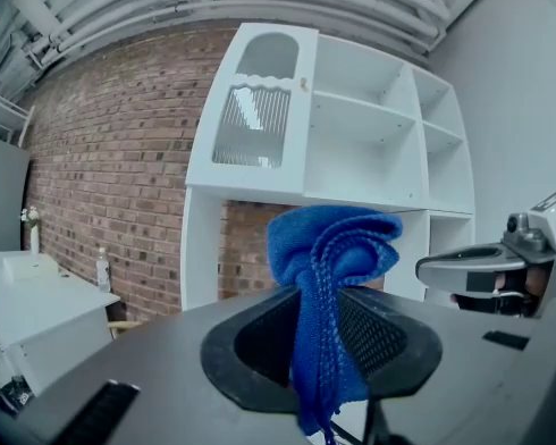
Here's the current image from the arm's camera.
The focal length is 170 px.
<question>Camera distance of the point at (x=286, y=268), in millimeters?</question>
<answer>117 millimeters</answer>
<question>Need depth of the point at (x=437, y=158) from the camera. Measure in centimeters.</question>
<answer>54.1 centimeters</answer>
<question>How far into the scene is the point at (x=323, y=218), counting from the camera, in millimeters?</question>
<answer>107 millimeters</answer>
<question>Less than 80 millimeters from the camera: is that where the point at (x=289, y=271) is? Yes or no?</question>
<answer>no</answer>
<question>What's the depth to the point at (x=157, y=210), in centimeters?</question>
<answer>72.9 centimeters</answer>
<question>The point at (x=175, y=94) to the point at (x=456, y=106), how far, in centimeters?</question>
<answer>137.8 centimeters</answer>
